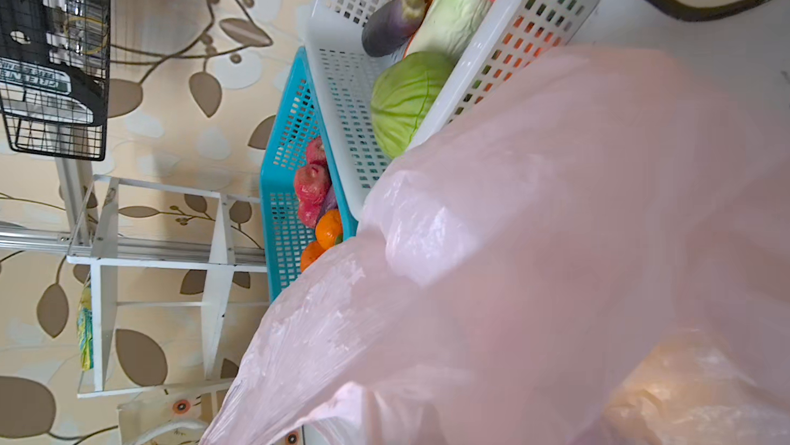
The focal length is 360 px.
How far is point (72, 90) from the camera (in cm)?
40.6
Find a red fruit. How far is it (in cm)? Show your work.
Position in the image: (310, 176)
Endpoints: (312, 164), (312, 204)
Apparent span = 204 - 164 = 40 px
Real span ≈ 5.9 cm
Depth = focal length × real span / apparent span = 360 × 5.9 / 40 = 53.1 cm
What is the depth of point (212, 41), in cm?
54.7
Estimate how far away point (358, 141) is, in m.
0.389
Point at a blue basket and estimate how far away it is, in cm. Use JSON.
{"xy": [296, 127], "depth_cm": 61.0}
